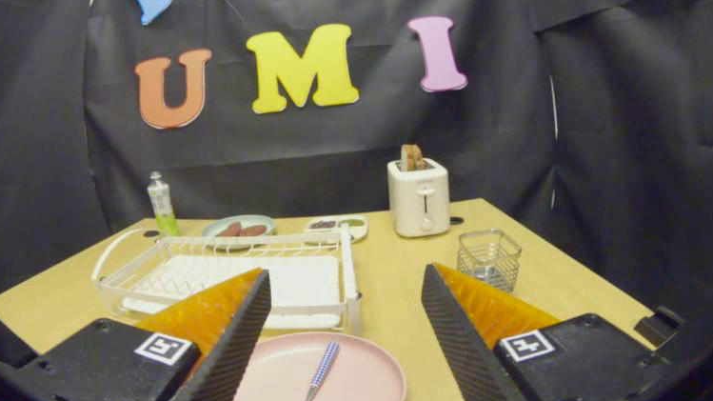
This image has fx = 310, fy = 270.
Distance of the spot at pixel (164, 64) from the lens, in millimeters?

About 798 mm from the camera.

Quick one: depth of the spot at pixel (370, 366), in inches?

Roughly 11.4 in from the viewpoint.

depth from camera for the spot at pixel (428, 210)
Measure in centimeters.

63.8 cm, roughly.

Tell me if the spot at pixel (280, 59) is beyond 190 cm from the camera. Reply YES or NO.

NO.

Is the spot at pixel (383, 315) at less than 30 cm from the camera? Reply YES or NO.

NO.

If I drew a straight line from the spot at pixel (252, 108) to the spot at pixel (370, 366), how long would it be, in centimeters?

Best guess: 86.0 cm.

